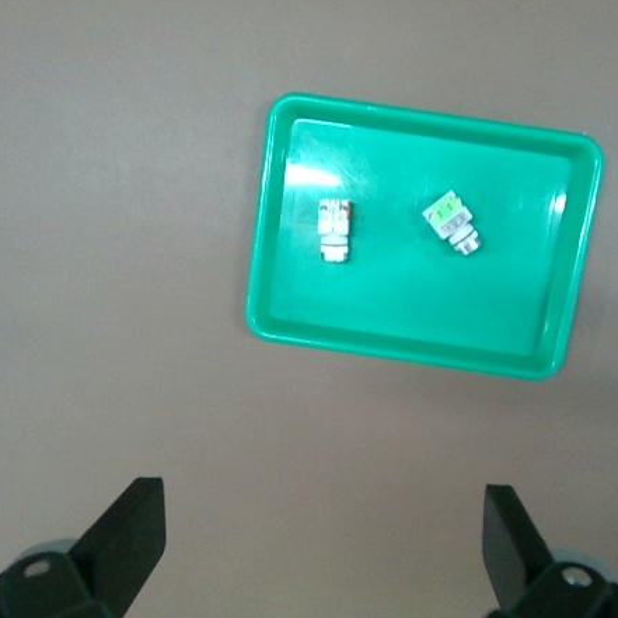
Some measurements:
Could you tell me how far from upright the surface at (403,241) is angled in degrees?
About 90 degrees.

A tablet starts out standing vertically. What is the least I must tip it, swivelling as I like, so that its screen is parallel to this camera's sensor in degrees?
About 79 degrees.

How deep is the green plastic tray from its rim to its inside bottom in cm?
About 2 cm.

